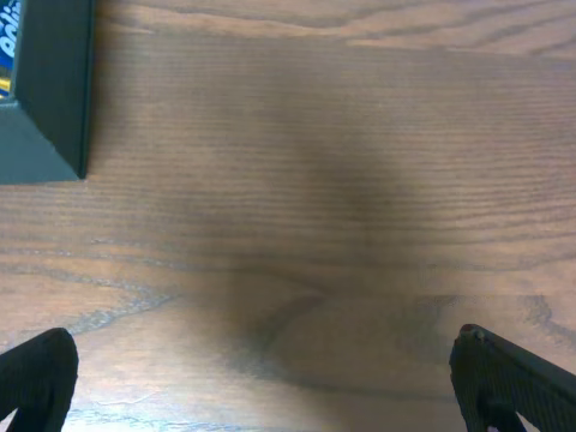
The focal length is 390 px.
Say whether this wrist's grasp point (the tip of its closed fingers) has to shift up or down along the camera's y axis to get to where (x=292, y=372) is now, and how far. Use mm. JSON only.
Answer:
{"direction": "down", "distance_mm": 48}

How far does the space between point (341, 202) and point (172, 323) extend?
12.1 centimetres

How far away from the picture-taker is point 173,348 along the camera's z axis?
0.199 metres

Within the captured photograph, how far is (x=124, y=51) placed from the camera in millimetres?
254

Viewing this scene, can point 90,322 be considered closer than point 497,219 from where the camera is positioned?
Yes

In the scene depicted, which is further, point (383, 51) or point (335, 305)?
point (383, 51)

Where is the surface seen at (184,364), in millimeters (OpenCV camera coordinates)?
(-54, 77, 198)

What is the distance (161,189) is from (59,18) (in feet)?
0.347

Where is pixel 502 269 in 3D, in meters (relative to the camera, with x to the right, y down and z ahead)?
(0.129, 0.032, 0.244)

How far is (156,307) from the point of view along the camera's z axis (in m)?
0.204

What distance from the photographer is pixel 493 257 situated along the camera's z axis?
245mm

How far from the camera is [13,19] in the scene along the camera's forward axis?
7.24 inches

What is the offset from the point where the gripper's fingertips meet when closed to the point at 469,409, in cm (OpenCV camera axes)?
(4.8, 0.9, -0.5)

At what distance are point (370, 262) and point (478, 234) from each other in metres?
0.073

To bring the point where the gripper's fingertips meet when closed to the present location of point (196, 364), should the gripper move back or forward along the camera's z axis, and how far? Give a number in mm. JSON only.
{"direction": "forward", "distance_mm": 104}

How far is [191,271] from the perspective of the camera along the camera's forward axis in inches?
8.40

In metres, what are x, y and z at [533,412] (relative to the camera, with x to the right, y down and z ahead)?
(0.042, 0.034, 0.070)

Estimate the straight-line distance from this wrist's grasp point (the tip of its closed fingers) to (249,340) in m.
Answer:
0.117

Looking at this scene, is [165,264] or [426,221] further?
[426,221]

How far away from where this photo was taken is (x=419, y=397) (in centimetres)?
21.1

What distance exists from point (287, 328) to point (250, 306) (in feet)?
0.076

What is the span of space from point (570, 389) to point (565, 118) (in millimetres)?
288

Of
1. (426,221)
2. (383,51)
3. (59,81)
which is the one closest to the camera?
(59,81)

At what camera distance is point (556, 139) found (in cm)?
28.3

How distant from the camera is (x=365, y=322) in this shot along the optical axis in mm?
220

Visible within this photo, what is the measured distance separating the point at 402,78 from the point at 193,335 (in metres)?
0.221

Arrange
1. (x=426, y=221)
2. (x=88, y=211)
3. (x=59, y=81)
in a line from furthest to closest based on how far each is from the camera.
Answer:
(x=426, y=221) → (x=88, y=211) → (x=59, y=81)
